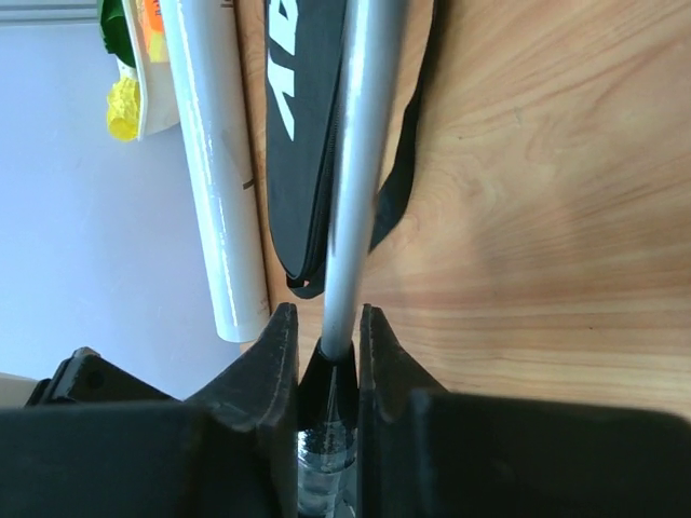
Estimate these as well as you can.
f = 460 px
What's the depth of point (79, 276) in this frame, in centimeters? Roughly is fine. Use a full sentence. The depth of point (79, 276) is 79 centimeters.
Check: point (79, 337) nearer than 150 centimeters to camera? Yes.
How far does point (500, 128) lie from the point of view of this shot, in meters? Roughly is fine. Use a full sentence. Point (500, 128) sits 0.17 meters from the camera.
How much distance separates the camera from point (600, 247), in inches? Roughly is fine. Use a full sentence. Point (600, 247) sits 6 inches from the camera.
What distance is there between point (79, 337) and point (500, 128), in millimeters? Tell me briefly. Straight-line distance, point (79, 337) to point (500, 128): 818 millimeters.
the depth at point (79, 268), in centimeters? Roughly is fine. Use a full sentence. In this image, the depth of point (79, 268) is roughly 79 centimeters.
